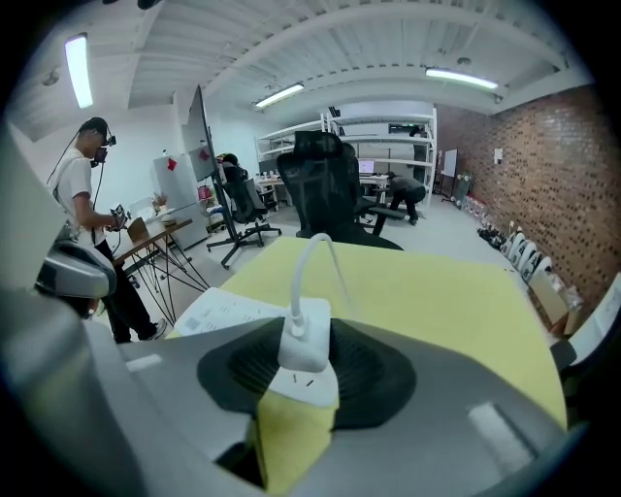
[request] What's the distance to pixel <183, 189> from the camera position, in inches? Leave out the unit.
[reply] 69.7
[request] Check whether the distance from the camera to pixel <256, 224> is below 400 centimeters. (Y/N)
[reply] Y
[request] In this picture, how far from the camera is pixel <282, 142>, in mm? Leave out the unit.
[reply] 3622
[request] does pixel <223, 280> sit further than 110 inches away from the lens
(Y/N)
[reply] N
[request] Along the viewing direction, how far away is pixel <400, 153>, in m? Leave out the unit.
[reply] 3.117
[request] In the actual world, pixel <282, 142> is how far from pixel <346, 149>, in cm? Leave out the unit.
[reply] 337.0
